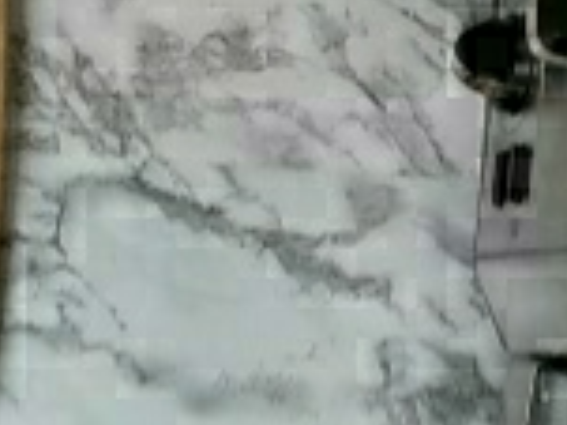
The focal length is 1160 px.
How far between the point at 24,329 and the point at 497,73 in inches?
5.94

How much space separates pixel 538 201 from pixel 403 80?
88mm

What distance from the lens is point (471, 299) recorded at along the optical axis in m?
0.359

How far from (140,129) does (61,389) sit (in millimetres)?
76

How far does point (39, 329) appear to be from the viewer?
344 mm

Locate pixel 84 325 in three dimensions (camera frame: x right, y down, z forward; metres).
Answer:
(-0.056, 0.032, 0.346)

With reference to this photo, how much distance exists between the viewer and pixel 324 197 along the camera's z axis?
35.6 centimetres

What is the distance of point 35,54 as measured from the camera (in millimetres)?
349

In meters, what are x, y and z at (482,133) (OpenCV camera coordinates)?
(0.063, -0.025, 0.362)

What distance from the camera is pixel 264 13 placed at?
358mm

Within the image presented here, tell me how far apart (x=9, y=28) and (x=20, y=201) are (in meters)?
0.049

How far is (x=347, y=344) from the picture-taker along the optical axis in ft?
1.161

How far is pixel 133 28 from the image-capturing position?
1.157 ft

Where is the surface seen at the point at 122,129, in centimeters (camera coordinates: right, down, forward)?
(-4.7, -2.5, 35.1)

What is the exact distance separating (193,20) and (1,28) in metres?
0.056

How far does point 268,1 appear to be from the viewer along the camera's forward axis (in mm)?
358

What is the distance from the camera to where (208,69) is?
355 mm

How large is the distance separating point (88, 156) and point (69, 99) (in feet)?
0.057
